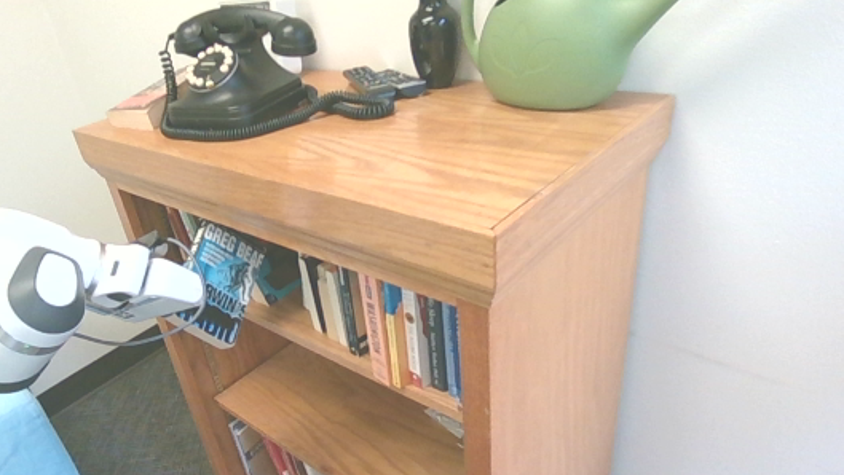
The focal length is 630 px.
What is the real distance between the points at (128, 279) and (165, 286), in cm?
4.4
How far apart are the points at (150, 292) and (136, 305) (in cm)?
9.9
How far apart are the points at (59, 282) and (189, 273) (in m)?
0.170
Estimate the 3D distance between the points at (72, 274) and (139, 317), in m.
0.235
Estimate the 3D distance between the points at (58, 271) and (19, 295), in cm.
4.5
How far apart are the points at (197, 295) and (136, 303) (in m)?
0.108
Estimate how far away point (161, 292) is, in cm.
77.0
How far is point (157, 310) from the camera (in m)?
0.852
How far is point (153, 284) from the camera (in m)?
0.770
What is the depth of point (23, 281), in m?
0.657
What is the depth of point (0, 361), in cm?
68.1
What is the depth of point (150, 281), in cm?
77.1
